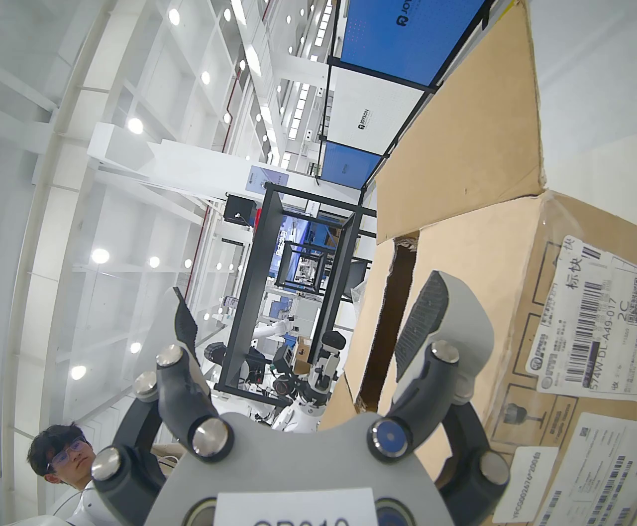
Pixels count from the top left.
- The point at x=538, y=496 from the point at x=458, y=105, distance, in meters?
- 0.267 m.
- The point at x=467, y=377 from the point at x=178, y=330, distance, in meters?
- 0.104 m.
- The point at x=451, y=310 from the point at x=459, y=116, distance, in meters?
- 0.178 m.
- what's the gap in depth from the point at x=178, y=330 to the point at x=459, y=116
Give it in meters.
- 0.083 m.
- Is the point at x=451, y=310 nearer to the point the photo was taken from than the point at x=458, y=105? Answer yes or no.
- Yes.
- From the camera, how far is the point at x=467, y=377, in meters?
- 0.079 m.
